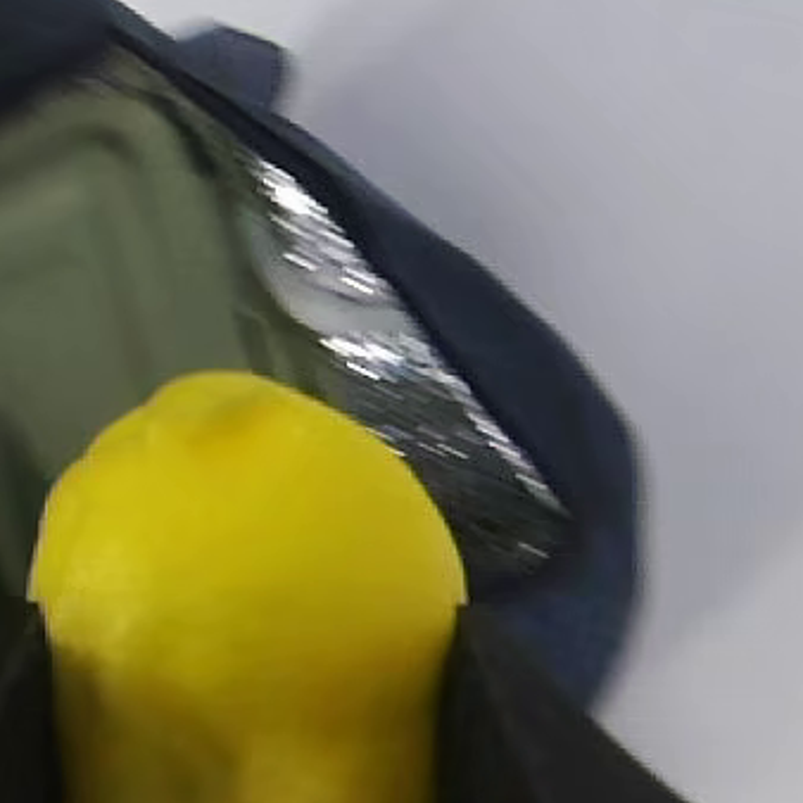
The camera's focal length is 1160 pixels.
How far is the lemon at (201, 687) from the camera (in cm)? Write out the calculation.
True size ≈ 3.5 cm
Edges: (56, 674), (432, 709)
Apparent size = sqrt((432 - 56)^2 + (709 - 674)^2) = 378 px
Depth = focal length * true size / apparent size = 1160 * 3.5 / 378 = 10.7 cm
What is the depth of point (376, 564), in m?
0.106
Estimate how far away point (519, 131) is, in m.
0.326
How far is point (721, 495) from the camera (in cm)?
29.8
